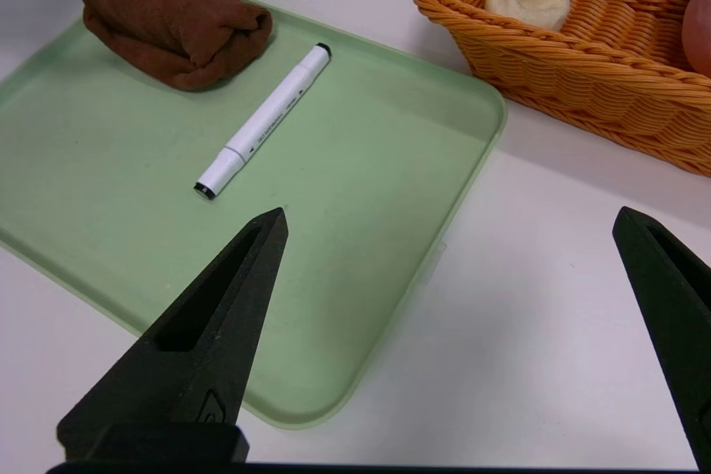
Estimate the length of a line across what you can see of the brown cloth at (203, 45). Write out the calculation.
Physical size: about 12.3 cm
Endpoints: (106, 45), (266, 45)
Apparent size = 266 - 106 = 160 px
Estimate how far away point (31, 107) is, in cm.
34.3
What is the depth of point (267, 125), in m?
0.310
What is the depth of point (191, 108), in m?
0.334
